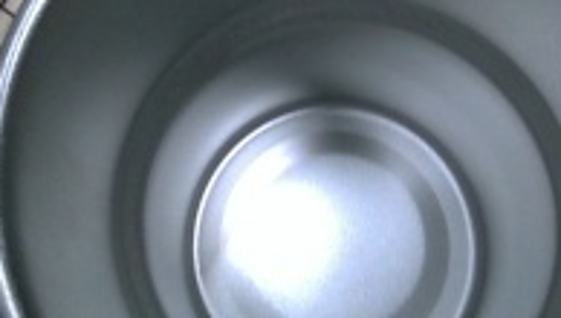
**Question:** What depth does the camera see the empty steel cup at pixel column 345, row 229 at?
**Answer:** Around 103 millimeters.

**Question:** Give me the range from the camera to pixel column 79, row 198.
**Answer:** Around 70 millimeters.

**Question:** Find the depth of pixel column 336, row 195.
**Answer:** Around 104 millimeters.

